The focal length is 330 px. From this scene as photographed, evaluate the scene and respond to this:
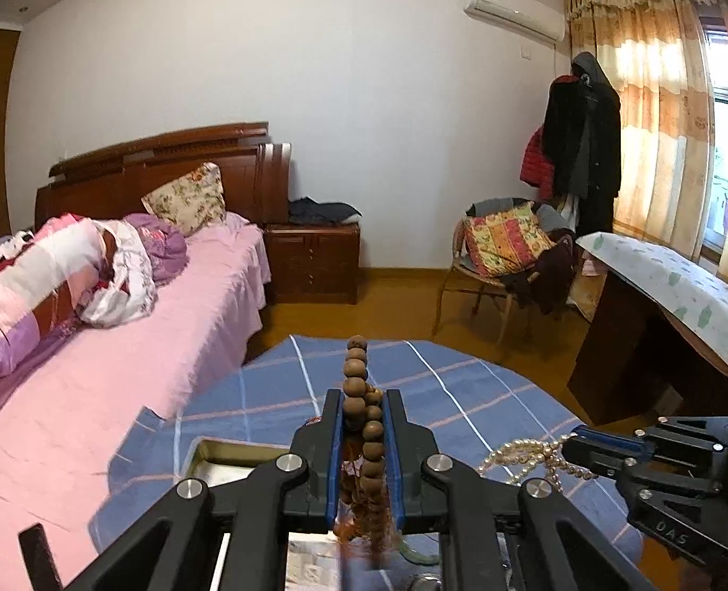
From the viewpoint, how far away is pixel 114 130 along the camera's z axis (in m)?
1.545

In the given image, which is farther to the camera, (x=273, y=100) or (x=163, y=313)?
(x=273, y=100)

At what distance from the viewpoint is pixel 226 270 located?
1215mm

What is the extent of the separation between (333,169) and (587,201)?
158.9 cm

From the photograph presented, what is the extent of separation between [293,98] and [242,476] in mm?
2055

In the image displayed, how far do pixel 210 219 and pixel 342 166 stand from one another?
2.962 ft

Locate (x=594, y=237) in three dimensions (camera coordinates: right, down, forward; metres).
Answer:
(0.944, -0.252, 1.088)

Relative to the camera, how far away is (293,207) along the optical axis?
1920 mm

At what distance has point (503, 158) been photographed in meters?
2.097

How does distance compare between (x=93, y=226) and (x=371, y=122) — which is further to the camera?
(x=371, y=122)

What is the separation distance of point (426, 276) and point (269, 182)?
4.228 feet

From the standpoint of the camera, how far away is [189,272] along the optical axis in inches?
45.60

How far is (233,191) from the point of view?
170.6 centimetres

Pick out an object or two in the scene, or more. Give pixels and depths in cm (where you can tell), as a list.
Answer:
- pink bed [118, 374]: 59.4 cm
- pearl necklace [527, 457]
- covered desk [670, 279]
- tin box [230, 459]: 29.7 cm

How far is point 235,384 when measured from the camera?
417mm

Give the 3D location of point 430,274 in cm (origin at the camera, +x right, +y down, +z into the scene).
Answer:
(49.1, -15.7, 239.1)

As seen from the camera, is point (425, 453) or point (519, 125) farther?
point (519, 125)

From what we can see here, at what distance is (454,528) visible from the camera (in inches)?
2.09
